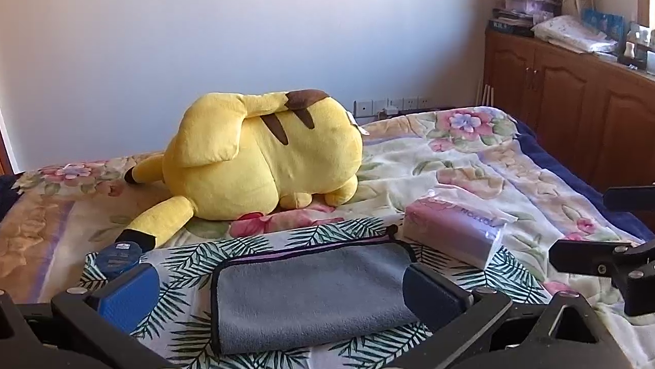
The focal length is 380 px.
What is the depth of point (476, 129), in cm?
96.5
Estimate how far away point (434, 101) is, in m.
1.795
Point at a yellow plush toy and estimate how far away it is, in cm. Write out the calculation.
Location: (238, 155)
Opposite edges: (217, 93), (245, 213)
Size in pixels = √((245 - 217)² + (213 - 93)²) = 123 px
Actual size ≈ 22.3 cm
Depth = focal length · actual size / size in pixels = 380 · 22.3 / 123 = 68.9 cm
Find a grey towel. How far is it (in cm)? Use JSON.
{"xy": [318, 296], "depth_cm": 47.1}
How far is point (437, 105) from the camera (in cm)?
180.8
